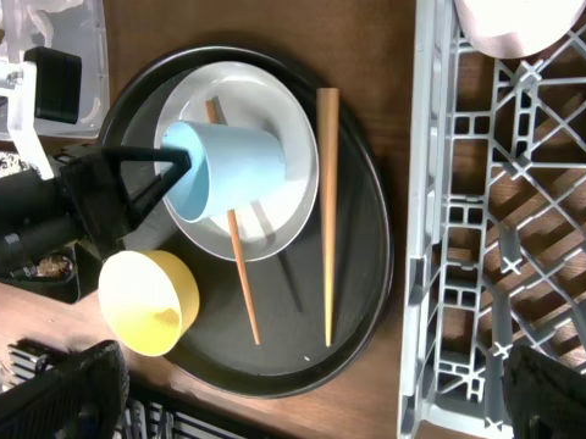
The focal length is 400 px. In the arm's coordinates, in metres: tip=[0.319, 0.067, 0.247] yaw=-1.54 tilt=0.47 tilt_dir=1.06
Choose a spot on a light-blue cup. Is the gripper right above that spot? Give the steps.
Light-blue cup: pixel (236, 174)
Spot straight below the gripper: (418, 230)
Error right in the image ≈ -0.147 m
Error up in the image ≈ 0.025 m
Image right, in the arm's axes = (cos(yaw), sin(yaw)) = (cos(-1.54), sin(-1.54)) = (0.031, -1.000)
Image up, in the arm's axes = (-sin(yaw), cos(yaw)) = (1.000, 0.031)
Move = error right × image right + error up × image up = -0.147 × (0.031, -1.000) + 0.025 × (1.000, 0.031) = (0.020, 0.148) m
Goal = tip + move = (0.319, 0.067) + (0.020, 0.148) = (0.339, 0.215) m
Length of the move = √(0.020² + 0.148²) = 0.149 m
Lined up (within 0.02 m)? 0.149 ≥ 0.02, so no
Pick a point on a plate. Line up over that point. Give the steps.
Plate: pixel (260, 107)
Spot straight below the gripper: (418, 230)
Error right in the image ≈ -0.164 m
Error up in the image ≈ 0.082 m
Image right, in the arm's axes = (cos(yaw), sin(yaw)) = (cos(-1.54), sin(-1.54)) = (0.031, -1.000)
Image up, in the arm's axes = (-sin(yaw), cos(yaw)) = (1.000, 0.031)
Move = error right × image right + error up × image up = -0.164 × (0.031, -1.000) + 0.082 × (1.000, 0.031) = (0.077, 0.167) m
Goal = tip + move = (0.319, 0.067) + (0.077, 0.167) = (0.396, 0.234) m
Length of the move = √(0.077² + 0.167²) = 0.184 m
Lined up to begin with (within 0.02 m)? 0.184 ≥ 0.02, so no
